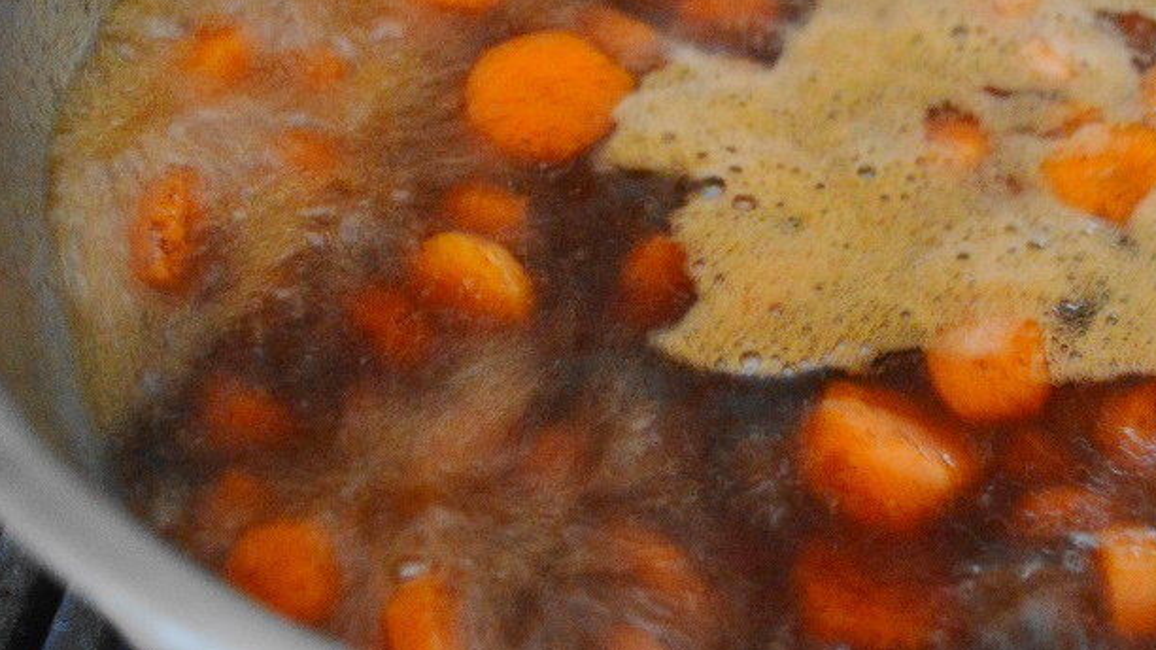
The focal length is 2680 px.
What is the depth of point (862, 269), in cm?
39.0
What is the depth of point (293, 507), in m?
0.350
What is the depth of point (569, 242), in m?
0.389
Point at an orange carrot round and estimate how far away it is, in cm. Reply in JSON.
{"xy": [883, 458], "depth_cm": 35.9}
